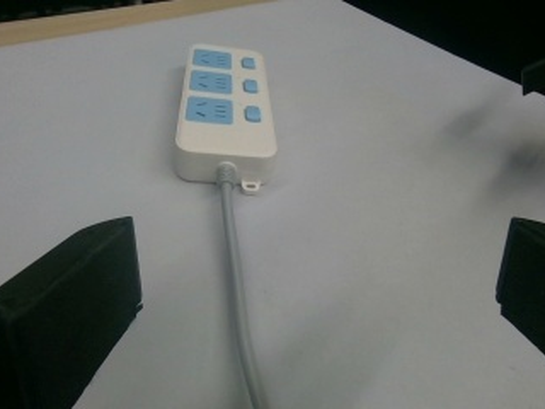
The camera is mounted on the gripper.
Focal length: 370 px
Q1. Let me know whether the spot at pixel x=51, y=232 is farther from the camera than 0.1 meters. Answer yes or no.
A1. yes

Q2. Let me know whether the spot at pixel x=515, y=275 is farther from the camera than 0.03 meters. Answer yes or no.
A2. yes

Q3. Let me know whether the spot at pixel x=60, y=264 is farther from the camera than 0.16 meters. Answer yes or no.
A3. no

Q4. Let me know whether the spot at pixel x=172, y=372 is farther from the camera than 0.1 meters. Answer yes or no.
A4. yes

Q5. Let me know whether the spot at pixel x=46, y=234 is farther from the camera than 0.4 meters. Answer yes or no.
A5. no

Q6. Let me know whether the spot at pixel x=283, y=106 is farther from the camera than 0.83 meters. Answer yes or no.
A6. no

